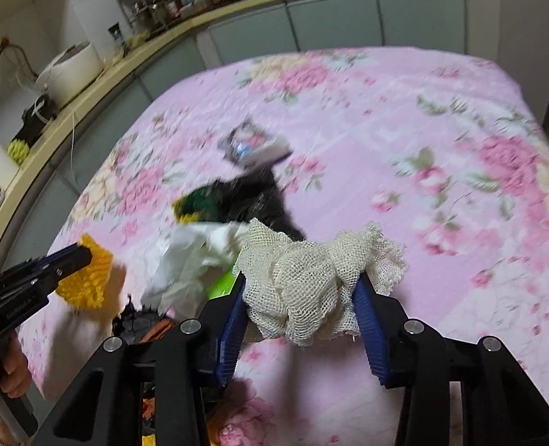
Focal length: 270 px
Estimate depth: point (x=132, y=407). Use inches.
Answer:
Its depth is about 2.1 in.
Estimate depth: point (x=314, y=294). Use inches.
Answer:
Its depth is about 3.7 in.
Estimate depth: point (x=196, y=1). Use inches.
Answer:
Its depth is about 40.8 in.
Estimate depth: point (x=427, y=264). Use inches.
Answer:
Its depth is about 6.2 in.
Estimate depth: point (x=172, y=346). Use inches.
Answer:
Its depth is about 2.7 in.
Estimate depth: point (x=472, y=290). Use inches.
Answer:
Its depth is about 5.3 in.
